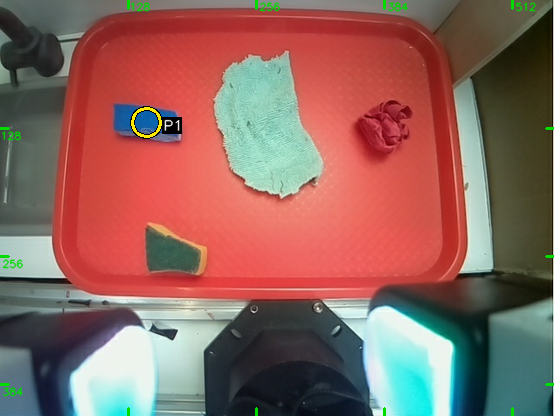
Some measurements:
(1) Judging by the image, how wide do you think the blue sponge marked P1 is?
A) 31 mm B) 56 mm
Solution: A
